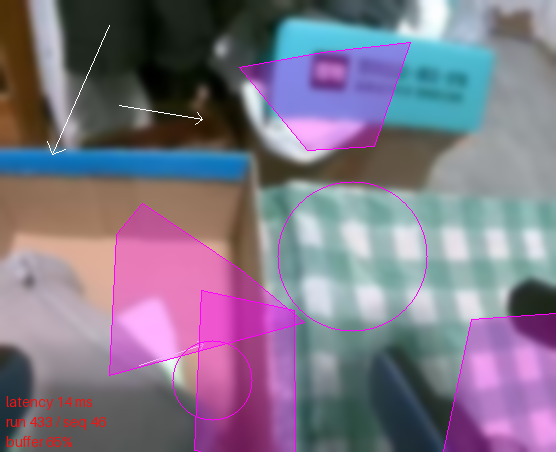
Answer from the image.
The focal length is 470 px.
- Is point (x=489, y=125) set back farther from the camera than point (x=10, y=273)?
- Yes.
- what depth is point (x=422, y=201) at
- Its depth is about 48.4cm.
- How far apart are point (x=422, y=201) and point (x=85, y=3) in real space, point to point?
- Somewhere around 48.4cm.
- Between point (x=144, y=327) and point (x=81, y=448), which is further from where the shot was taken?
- That would be point (x=144, y=327).
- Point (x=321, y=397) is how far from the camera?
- Around 34.2cm.
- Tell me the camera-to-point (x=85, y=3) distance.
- Its depth is about 52.1cm.
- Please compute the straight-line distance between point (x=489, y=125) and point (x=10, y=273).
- Looks like 133.8cm.
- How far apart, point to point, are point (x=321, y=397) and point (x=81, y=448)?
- Close to 18.6cm.
